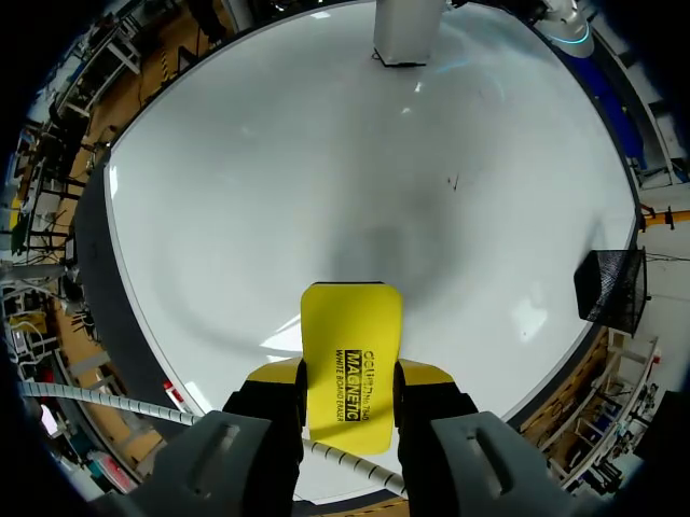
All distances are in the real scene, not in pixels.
### How far does point (468, 162) sit from point (388, 69)? A rough figure will do.
12 cm.

### Quick one: depth of point (468, 162)? A rough figure will do.
17 cm.

### Please tell me the depth of point (425, 223) as seen from the camera. A rough figure will do.
17 cm.

### How far back from the lens is point (449, 289)? A rough figure will do.
17 cm.

### Can you tell how far point (481, 150) is from the camera? A rough figure will do.
17 cm.

